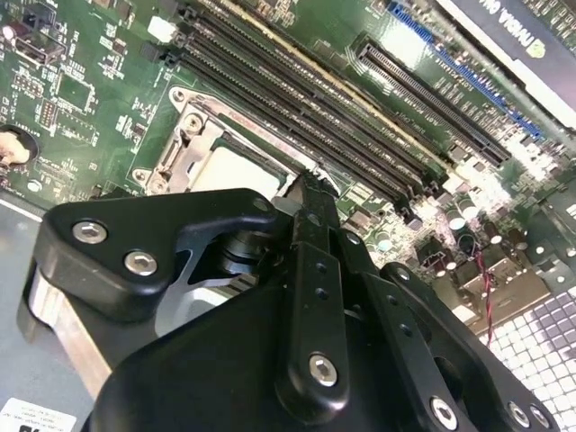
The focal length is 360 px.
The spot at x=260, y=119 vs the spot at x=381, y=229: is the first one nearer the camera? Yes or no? Yes
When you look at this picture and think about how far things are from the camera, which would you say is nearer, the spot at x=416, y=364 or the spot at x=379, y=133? spot at x=416, y=364
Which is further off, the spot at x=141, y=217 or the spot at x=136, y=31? spot at x=136, y=31
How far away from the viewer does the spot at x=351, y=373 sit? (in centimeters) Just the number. 7.3
